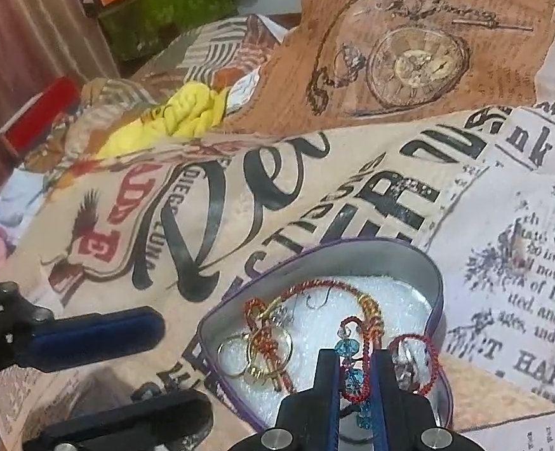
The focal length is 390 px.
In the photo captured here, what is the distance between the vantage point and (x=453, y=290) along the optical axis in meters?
0.171

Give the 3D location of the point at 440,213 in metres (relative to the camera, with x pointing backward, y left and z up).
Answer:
(-0.195, -0.086, 0.008)

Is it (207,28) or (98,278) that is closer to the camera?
(98,278)

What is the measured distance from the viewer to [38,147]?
0.858m

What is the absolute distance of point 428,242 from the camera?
19.2cm

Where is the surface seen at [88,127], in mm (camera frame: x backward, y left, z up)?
(-810, 440, 228)

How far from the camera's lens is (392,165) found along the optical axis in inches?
8.69

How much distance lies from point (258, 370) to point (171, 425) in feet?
0.149

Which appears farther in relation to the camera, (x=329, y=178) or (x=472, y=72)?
(x=472, y=72)

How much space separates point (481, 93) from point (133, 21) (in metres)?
1.479

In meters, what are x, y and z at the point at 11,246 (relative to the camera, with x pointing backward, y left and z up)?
(-0.606, 0.500, -0.023)

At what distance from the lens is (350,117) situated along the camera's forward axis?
44.5 cm

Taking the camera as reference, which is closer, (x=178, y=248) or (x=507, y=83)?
(x=178, y=248)

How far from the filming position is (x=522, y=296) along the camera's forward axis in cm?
15.4

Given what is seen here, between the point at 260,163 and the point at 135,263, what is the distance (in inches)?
4.46

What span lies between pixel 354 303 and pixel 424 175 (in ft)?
0.311

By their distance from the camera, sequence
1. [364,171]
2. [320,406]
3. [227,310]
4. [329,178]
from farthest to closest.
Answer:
[329,178], [364,171], [227,310], [320,406]

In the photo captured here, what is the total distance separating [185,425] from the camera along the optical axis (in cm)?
10.7

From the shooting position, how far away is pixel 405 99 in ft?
1.388

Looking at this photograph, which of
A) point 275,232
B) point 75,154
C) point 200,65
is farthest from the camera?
point 200,65

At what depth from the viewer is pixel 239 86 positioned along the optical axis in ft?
2.155

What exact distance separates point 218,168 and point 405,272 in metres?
0.169

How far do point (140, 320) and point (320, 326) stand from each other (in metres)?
0.071
